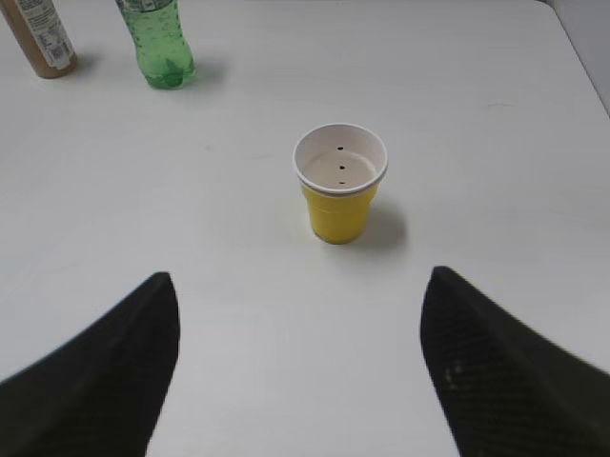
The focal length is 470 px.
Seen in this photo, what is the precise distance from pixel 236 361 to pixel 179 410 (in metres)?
0.048

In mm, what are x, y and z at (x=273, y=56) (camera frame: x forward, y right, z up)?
(558, -40, 184)

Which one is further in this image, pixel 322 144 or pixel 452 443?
pixel 322 144

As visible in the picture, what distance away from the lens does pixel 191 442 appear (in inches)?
12.01

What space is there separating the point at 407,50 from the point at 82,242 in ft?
1.342

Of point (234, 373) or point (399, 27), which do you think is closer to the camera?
point (234, 373)

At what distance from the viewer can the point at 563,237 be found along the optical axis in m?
0.392

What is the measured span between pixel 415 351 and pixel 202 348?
0.505 feet

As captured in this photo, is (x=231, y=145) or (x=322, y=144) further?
(x=231, y=145)

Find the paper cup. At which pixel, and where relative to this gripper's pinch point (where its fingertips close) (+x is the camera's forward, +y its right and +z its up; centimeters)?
(339,182), offset (26.2, 2.8, 4.9)

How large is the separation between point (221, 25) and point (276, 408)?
0.475 meters

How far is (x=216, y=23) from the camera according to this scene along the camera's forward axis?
60.3 centimetres

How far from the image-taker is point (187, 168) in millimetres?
453

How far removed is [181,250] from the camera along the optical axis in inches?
15.55

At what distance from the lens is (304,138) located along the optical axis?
1.163ft

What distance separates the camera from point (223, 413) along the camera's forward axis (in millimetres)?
315

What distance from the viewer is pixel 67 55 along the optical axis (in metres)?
0.533

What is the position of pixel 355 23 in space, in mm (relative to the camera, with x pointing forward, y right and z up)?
(594, 62, 238)
